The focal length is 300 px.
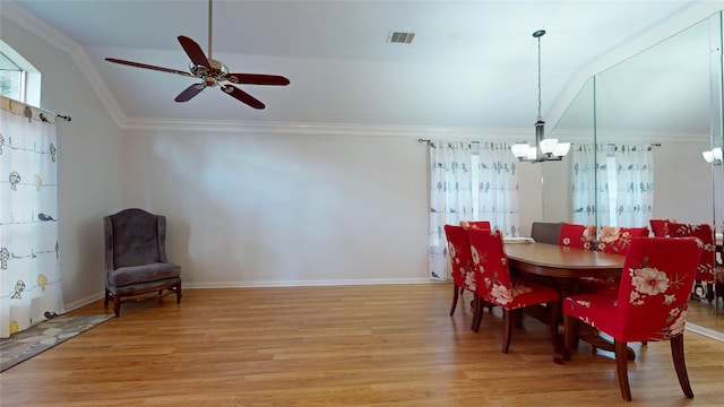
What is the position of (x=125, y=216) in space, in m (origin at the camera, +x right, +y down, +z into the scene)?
(-2.90, 0.16, 3.68)

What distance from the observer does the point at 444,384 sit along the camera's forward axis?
192cm

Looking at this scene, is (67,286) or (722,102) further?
(67,286)

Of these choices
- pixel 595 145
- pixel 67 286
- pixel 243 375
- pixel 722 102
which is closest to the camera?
pixel 243 375

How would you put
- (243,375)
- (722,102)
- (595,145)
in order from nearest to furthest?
(243,375), (722,102), (595,145)

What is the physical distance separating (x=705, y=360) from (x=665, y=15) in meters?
2.95

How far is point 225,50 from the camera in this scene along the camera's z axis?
3.23 m

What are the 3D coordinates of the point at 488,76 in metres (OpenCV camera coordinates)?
(1.59, -1.61, 3.79)

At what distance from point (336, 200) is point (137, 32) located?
2898 millimetres

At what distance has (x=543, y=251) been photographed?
2.70 meters

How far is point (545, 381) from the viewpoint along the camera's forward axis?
1.95 meters

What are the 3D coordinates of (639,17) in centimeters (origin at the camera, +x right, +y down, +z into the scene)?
(258, -173, 279)

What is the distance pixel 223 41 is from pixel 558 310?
3.98 m

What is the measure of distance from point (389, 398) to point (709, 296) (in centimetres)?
324

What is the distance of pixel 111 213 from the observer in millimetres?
3965

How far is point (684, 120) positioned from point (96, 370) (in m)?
5.47

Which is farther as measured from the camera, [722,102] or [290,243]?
[290,243]

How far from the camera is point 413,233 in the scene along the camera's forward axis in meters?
4.57

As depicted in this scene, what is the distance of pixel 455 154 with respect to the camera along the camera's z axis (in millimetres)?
4512

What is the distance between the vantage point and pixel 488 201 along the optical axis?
454 cm

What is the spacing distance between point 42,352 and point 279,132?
3269 mm

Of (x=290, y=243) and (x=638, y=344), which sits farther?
(x=290, y=243)

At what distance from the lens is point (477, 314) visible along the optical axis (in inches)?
108
